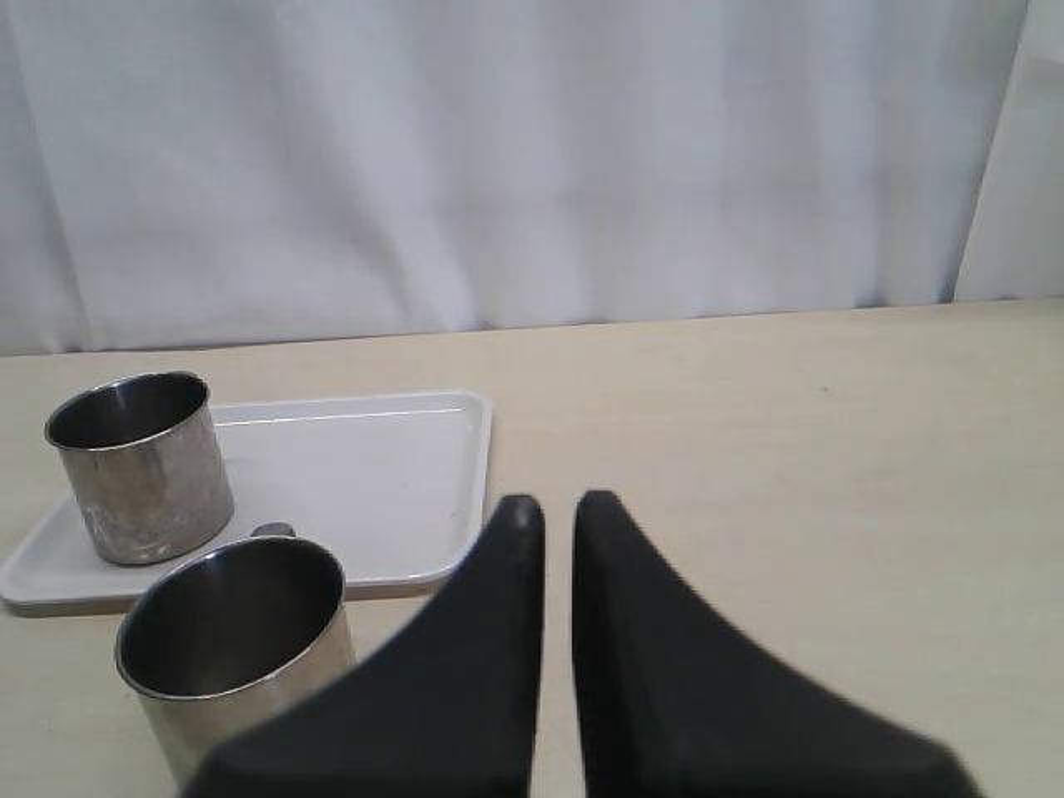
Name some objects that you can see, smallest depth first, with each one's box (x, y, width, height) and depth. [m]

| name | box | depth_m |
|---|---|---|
| stainless steel cup | [115, 535, 239, 250] | 0.358 |
| stainless steel cup | [45, 372, 189, 193] | 0.445 |
| white tray | [0, 391, 492, 224] | 0.527 |

